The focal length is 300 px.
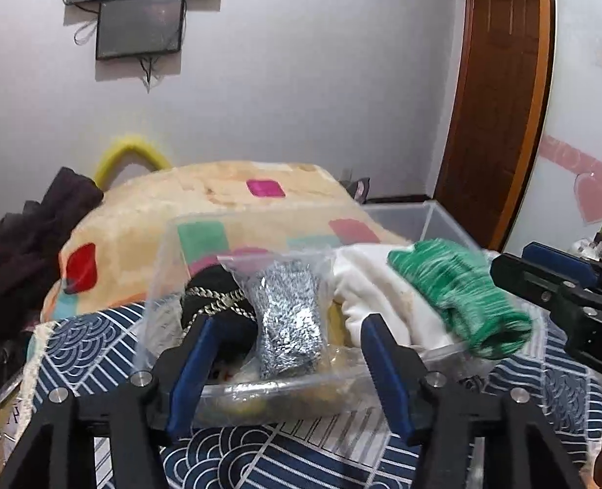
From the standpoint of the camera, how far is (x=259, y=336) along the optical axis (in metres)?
0.137

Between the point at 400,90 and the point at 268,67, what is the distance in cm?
92.6

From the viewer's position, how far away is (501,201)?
1.668 meters

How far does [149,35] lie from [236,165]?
2.690 ft

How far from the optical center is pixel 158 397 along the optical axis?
2.70 inches

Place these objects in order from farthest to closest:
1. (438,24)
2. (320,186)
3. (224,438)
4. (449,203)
1. (449,203)
2. (438,24)
3. (320,186)
4. (224,438)

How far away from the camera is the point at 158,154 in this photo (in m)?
1.303

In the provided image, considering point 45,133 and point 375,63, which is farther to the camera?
point 375,63

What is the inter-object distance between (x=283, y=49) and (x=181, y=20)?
546 millimetres

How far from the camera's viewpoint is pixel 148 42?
95.4 cm

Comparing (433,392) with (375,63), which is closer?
(433,392)

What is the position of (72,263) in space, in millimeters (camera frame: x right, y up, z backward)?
(-415, -35, -432)

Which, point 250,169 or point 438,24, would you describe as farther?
point 438,24

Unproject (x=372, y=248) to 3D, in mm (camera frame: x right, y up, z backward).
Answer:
(52, -3, -217)

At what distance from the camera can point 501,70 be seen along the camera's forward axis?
4.641 feet

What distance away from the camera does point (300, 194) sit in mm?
755

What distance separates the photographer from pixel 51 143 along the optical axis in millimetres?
1002

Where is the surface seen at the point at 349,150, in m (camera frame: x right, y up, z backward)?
(0.306, 0.586, -1.810)

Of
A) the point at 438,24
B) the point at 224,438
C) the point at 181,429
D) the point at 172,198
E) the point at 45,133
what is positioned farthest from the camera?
the point at 438,24

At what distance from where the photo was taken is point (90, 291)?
418mm

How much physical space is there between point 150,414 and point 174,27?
1.431m

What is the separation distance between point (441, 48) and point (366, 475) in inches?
94.44

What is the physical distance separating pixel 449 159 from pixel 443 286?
7.332ft
